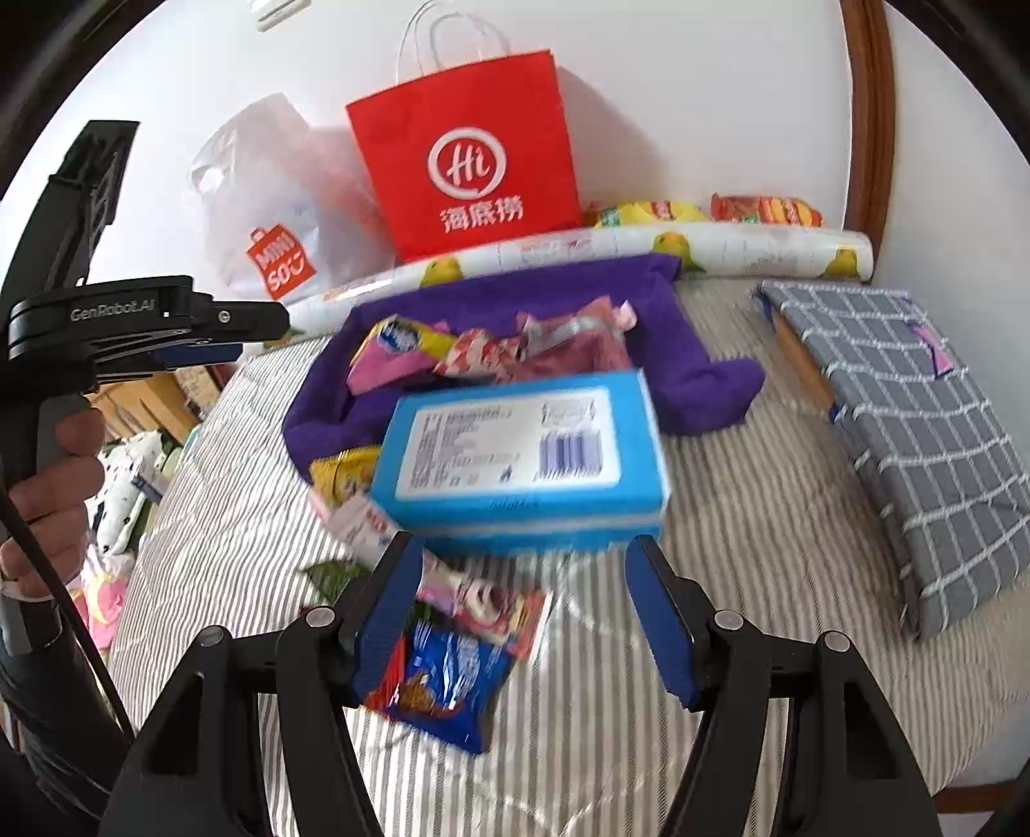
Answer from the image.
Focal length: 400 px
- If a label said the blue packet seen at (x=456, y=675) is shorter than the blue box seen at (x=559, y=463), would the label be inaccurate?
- no
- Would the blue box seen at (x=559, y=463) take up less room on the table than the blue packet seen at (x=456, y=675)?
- no
